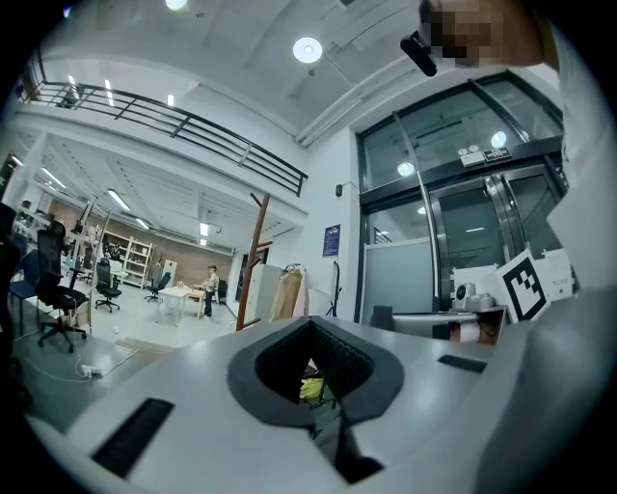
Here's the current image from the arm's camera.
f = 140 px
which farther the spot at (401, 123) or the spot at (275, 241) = spot at (275, 241)
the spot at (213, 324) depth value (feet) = 11
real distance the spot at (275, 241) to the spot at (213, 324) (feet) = 10
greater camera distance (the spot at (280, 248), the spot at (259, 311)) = spot at (280, 248)
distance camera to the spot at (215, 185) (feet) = 6
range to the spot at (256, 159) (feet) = 8
